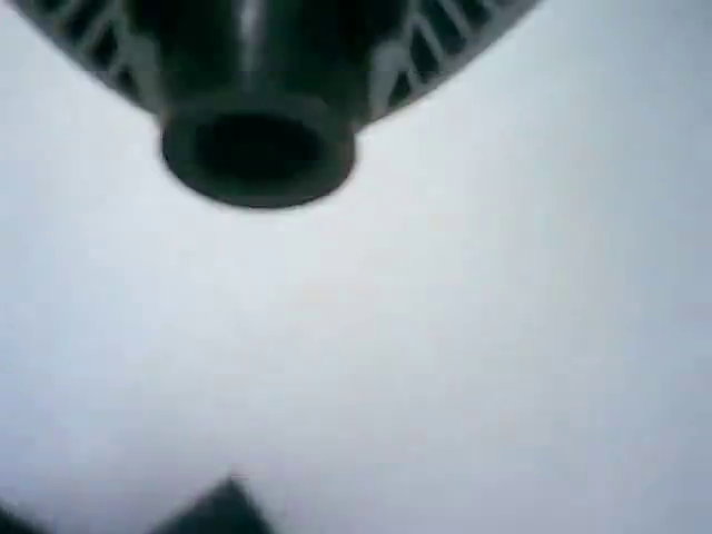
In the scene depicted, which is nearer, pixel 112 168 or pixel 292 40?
pixel 292 40

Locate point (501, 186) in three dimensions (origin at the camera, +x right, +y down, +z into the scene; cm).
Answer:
(5.0, -3.1, 18.9)

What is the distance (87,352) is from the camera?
0.22m

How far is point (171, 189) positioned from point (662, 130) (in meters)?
0.18

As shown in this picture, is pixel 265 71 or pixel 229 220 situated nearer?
pixel 265 71

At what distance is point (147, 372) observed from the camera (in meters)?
0.22

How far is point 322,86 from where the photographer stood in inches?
2.67

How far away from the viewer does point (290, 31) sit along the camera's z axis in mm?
67

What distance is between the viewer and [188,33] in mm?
68

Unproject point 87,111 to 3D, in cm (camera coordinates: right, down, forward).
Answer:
(-9.8, -5.5, 17.6)

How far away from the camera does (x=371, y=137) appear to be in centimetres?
18.1

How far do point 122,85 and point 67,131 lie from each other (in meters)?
0.12

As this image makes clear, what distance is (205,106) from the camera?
6.7cm

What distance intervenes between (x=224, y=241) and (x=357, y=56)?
13.6 cm

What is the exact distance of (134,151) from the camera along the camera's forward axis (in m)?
0.18

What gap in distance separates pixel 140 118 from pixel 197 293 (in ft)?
0.23

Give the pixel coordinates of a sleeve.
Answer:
[259, 150]
